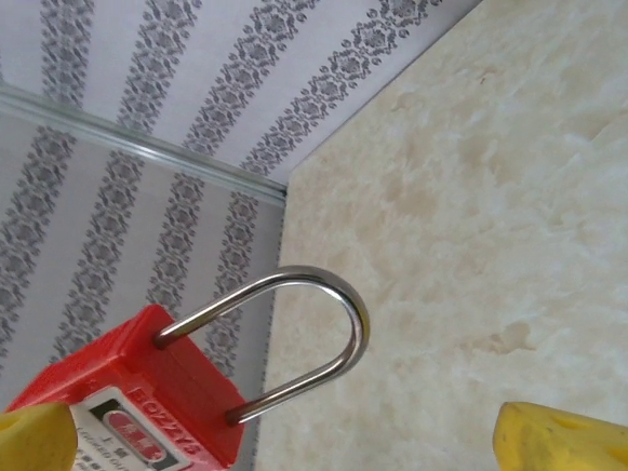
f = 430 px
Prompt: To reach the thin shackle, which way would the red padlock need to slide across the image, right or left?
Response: right

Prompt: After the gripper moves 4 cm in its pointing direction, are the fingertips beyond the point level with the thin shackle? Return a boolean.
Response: True

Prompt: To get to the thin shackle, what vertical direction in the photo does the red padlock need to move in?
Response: up

